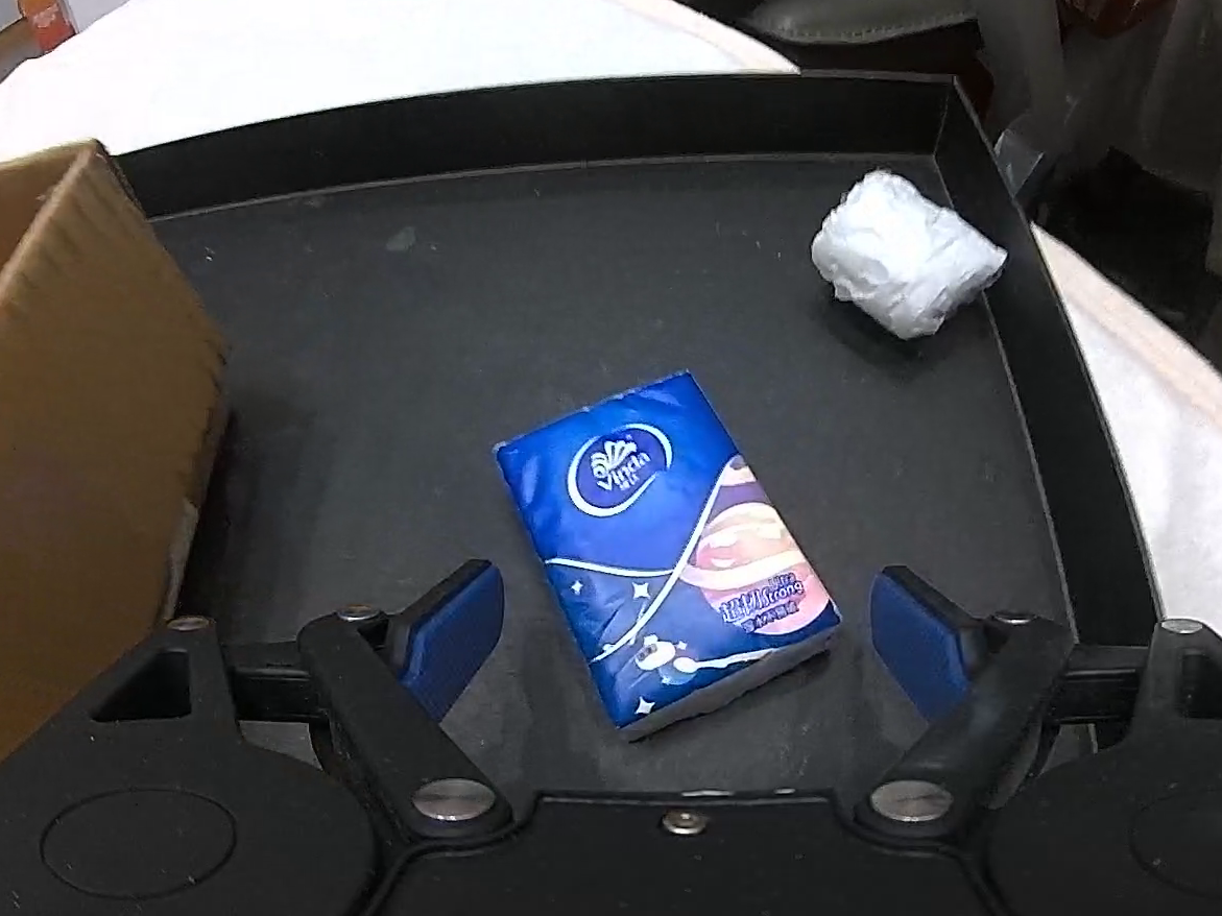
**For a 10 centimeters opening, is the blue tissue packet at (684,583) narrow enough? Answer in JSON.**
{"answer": true}

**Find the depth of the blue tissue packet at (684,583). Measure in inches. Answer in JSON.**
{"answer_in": 5.7}

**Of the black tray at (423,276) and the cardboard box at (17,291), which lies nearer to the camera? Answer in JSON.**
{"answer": "cardboard box"}

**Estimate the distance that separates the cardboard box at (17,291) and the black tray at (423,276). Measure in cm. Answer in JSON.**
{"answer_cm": 12.9}

